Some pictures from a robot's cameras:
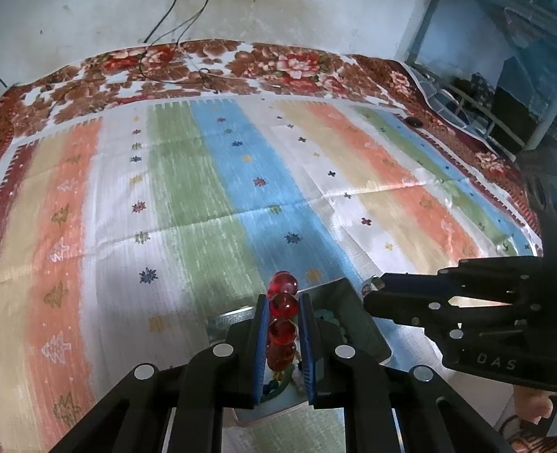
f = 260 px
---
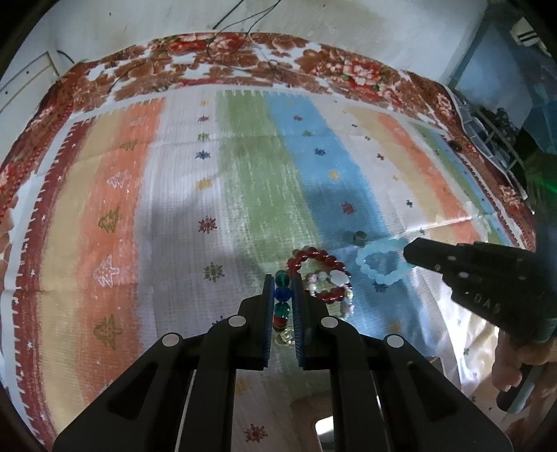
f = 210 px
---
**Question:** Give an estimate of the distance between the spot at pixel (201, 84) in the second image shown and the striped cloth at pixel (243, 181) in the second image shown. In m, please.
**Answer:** 0.346m

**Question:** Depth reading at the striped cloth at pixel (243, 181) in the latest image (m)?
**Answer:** 0.274m

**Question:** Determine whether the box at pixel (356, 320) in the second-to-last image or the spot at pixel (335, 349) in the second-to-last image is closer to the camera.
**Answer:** the spot at pixel (335, 349) in the second-to-last image

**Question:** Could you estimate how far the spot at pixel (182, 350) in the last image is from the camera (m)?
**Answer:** 0.063m

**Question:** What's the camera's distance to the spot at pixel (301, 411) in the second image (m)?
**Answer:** 0.151m

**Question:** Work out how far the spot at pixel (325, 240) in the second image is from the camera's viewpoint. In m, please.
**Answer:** 0.256m

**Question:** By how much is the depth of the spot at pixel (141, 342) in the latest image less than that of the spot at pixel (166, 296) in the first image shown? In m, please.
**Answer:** 0.097m

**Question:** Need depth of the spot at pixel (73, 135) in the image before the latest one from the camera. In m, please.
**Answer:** 0.402m

